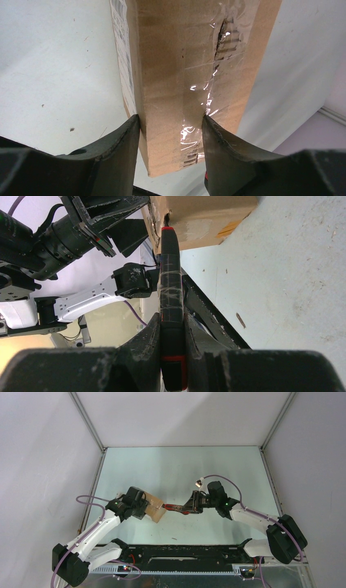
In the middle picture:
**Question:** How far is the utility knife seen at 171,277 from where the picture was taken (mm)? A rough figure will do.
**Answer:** 135

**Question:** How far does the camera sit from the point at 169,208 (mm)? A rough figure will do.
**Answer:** 182

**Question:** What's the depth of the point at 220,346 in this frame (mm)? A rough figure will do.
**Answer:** 79

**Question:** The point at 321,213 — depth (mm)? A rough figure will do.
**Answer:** 163

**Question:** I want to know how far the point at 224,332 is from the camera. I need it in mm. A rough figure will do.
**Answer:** 332

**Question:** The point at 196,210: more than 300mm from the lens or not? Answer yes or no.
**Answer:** no

